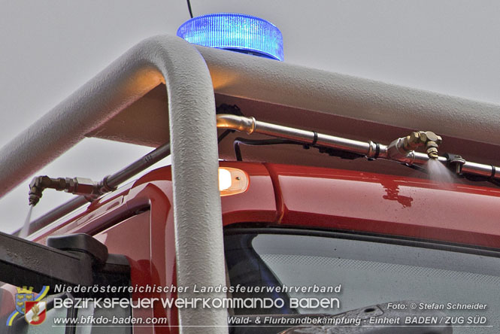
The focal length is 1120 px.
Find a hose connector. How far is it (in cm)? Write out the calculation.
Location: (423, 141)
Endpoints: (403, 139), (438, 145)
Span in the image = √((438 - 403)² + (145 - 139)²) = 36 px
Physical span ≈ 5.4 cm
Depth = focal length · physical span / span in the image = 1120 · 5.4 / 36 = 168.0 cm
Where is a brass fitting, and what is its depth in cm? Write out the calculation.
Location: (61, 186)
Endpoints: (29, 188), (98, 186)
Span in the image = √((98 - 29)² + (188 - 186)²) = 69 px
Physical span ≈ 11.8 cm
Depth = focal length · physical span / span in the image = 1120 · 11.8 / 69 = 191.5 cm
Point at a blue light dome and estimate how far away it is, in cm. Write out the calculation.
Location: (234, 34)
Endpoints: (180, 25), (282, 41)
Span in the image = √((282 - 180)² + (41 - 25)²) = 103 px
Physical span ≈ 17.3 cm
Depth = focal length · physical span / span in the image = 1120 · 17.3 / 103 = 188.1 cm
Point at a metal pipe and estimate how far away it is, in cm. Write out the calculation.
Location: (295, 135)
Endpoints: (217, 118), (375, 150)
Span in the image = √((375 - 217)² + (150 - 118)²) = 161 px
Physical span ≈ 24.1 cm
Depth = focal length · physical span / span in the image = 1120 · 24.1 / 161 = 167.7 cm
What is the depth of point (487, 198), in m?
1.763
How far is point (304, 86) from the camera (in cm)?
167.1
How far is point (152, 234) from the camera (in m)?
1.600
